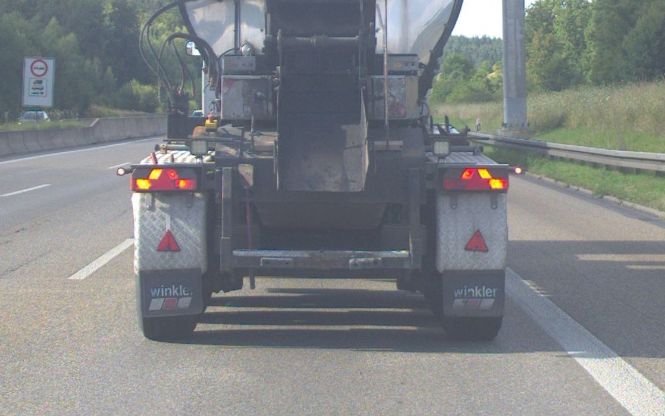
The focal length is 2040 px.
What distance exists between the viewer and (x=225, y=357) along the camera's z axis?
12904 millimetres

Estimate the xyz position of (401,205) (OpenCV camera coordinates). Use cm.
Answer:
(44, -2, 1301)

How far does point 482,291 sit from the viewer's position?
42.5 feet

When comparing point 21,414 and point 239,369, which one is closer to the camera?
point 21,414

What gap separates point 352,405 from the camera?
35.0 feet

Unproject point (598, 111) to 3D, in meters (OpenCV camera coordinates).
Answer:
(10.03, -3.59, 76.66)

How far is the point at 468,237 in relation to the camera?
42.7ft

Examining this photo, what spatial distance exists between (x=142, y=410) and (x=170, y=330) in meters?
2.85

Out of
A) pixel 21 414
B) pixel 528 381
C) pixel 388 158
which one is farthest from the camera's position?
pixel 388 158

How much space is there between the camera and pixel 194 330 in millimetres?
13121

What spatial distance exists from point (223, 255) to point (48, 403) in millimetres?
2637

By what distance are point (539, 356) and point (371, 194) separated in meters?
1.48

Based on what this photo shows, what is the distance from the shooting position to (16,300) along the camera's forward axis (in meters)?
16.6

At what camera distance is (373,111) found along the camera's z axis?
13.4m

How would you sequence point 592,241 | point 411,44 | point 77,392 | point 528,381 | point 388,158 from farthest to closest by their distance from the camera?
point 592,241 → point 411,44 → point 388,158 → point 528,381 → point 77,392

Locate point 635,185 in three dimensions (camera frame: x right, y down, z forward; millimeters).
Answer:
(5549, -406, 37308)

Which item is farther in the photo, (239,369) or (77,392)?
(239,369)

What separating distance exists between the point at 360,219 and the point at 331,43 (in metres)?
1.18

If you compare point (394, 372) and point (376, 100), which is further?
point (376, 100)

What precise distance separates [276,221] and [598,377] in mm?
2437

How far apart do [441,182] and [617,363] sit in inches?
62.1

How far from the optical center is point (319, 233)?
42.8ft

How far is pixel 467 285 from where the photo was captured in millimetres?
12961
